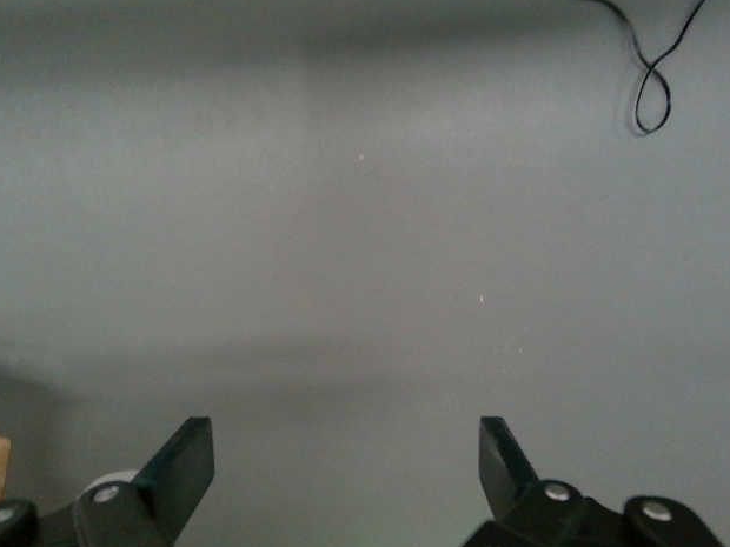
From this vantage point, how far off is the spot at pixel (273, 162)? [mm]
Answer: 564
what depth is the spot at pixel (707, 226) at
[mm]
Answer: 546
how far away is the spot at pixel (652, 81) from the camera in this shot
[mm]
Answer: 523
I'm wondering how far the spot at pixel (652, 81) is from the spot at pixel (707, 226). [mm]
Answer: 186
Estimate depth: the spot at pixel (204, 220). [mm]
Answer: 581
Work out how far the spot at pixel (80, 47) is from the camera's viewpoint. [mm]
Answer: 555
